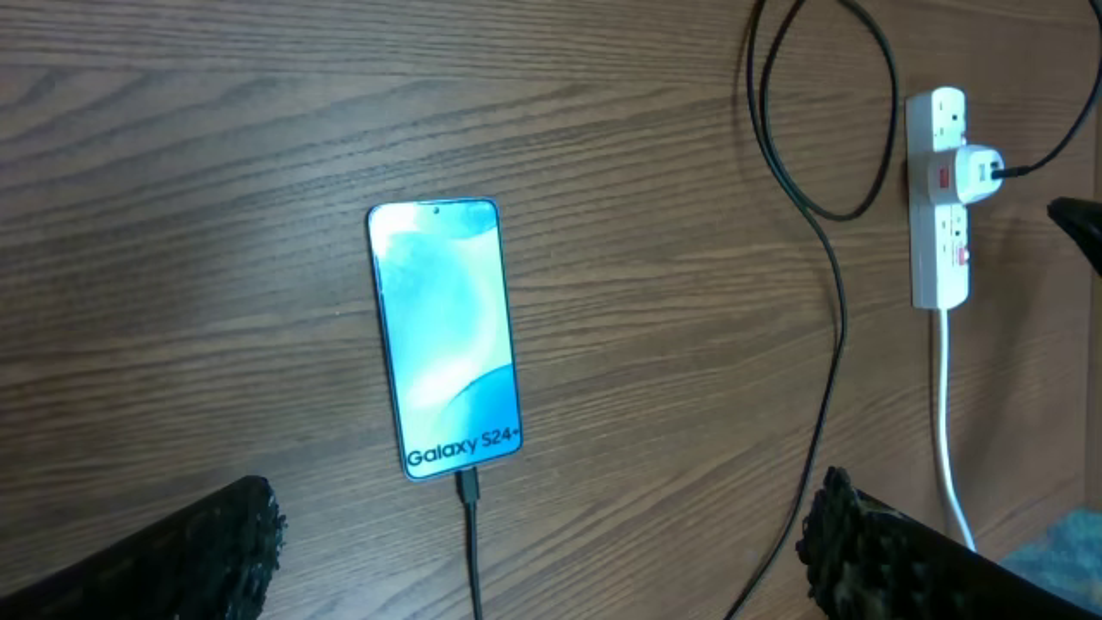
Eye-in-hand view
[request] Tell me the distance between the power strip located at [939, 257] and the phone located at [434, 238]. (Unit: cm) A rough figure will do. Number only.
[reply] 48
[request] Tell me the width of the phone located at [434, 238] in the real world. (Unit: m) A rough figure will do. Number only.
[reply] 0.07
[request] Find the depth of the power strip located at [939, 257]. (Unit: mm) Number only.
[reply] 526
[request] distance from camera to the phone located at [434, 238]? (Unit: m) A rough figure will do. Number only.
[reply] 0.32
